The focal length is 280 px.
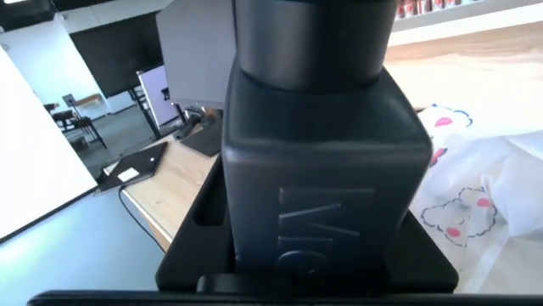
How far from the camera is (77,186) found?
9.871 ft

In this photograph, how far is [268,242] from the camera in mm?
65

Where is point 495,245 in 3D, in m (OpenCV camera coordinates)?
(0.193, 0.079, 0.237)

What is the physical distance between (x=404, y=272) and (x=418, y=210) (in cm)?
25.4

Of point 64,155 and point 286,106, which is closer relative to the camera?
point 286,106

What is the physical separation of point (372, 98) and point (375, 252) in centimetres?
3.6

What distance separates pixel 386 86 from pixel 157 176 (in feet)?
2.222

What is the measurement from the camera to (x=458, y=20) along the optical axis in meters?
0.367

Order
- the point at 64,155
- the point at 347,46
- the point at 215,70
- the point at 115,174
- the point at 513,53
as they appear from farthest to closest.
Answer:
the point at 64,155, the point at 115,174, the point at 215,70, the point at 513,53, the point at 347,46

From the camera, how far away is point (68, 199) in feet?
9.754

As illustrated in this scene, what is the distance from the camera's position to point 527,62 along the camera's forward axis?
0.368 m

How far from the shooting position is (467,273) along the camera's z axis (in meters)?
0.232

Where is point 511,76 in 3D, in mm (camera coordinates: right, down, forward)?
(336, -108, 386)

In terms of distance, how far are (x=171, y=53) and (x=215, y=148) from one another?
1.131ft

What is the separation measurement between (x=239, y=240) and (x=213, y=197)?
24mm

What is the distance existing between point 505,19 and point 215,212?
0.428 meters

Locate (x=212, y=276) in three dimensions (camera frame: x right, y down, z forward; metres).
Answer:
(-0.013, 0.028, 0.064)

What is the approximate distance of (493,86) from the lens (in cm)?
40.7

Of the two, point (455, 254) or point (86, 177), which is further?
point (86, 177)

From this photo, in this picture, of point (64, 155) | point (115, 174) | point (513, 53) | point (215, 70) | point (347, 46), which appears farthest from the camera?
point (64, 155)

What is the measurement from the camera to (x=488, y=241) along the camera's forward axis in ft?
0.796

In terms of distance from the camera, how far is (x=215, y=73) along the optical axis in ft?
1.973
